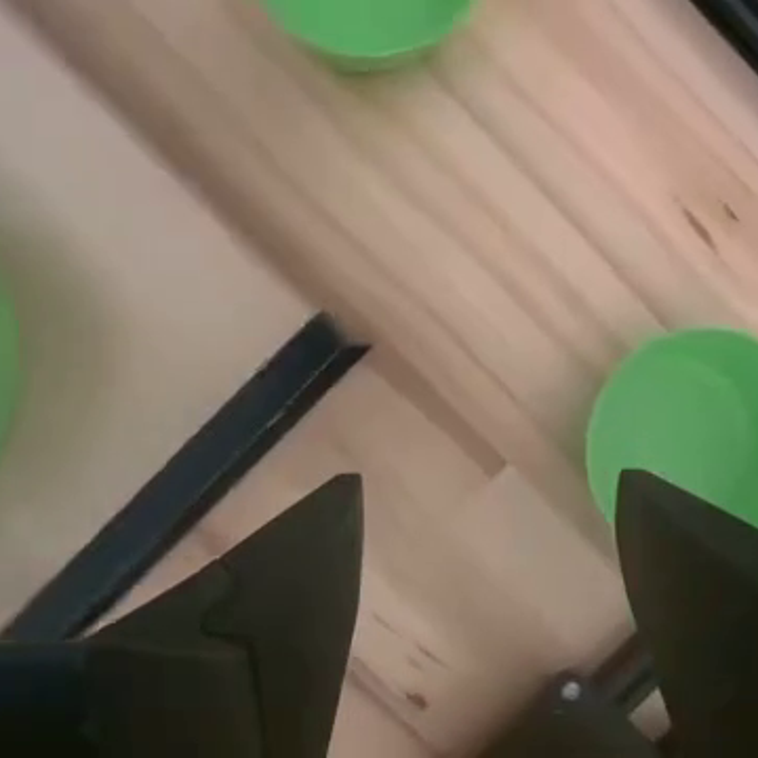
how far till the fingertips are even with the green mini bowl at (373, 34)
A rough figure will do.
around 27 centimetres
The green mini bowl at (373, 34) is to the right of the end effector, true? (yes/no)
no
